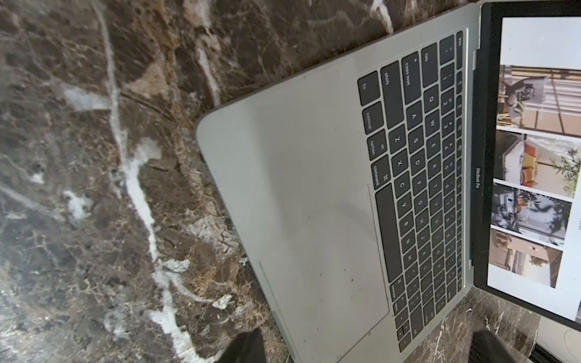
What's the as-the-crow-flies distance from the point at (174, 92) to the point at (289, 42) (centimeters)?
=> approximately 6 cm
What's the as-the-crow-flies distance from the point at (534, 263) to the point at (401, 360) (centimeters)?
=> approximately 16 cm
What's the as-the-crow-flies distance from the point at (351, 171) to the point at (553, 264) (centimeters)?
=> approximately 23 cm
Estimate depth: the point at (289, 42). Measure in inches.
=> approximately 7 in
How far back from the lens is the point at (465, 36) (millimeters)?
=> approximately 224 mm
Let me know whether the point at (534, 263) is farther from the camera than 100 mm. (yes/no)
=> yes
